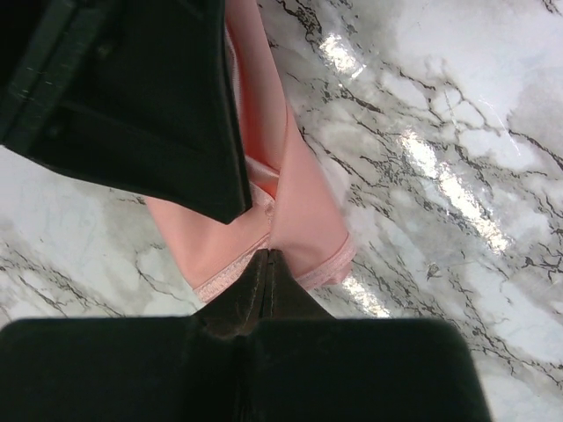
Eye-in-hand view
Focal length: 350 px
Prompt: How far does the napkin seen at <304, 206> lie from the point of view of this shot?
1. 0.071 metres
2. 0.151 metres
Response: 2.

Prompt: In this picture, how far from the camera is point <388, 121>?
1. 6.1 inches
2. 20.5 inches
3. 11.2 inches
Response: 1.

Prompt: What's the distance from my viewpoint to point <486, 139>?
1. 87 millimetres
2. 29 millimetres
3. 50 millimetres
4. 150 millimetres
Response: 4.

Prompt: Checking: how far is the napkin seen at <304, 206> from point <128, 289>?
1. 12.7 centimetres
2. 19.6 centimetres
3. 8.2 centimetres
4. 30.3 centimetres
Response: 1.

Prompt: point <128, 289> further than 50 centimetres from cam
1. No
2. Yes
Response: 1.

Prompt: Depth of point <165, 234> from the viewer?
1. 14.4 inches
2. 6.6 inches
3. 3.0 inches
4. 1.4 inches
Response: 2.

